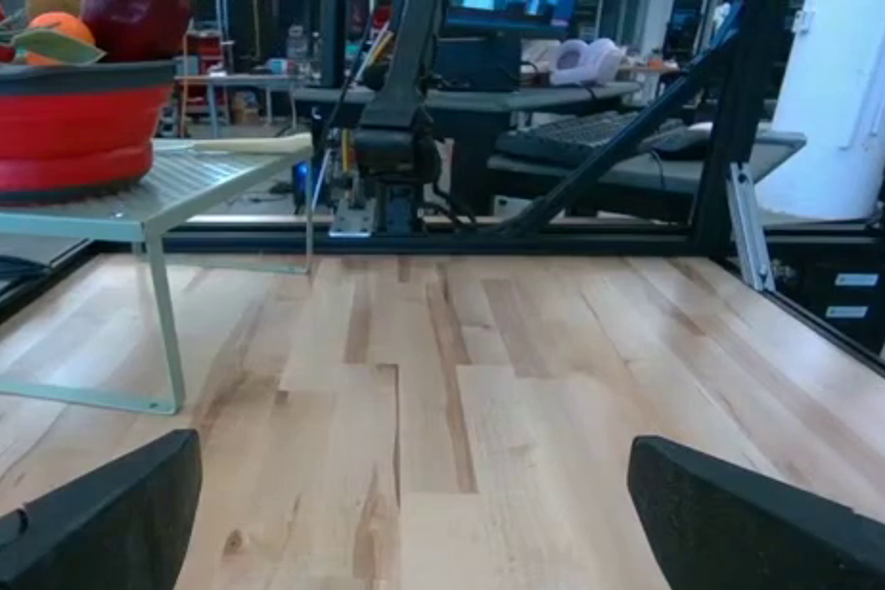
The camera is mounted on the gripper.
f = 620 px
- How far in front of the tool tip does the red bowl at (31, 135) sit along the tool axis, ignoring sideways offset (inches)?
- 12.6 inches
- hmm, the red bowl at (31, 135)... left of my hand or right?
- Left
